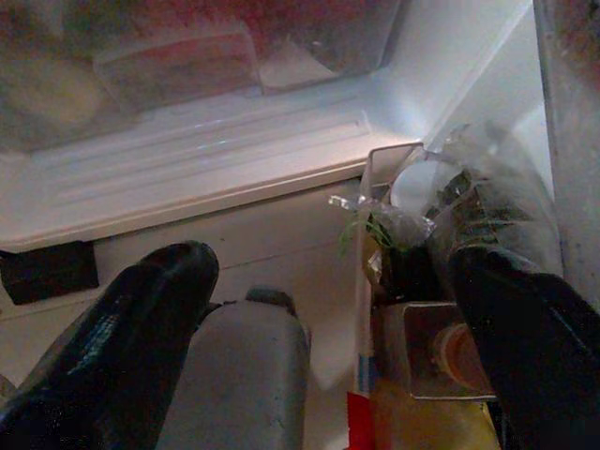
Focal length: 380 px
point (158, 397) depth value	7 cm
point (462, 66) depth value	35 cm
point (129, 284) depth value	7 cm
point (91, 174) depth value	48 cm
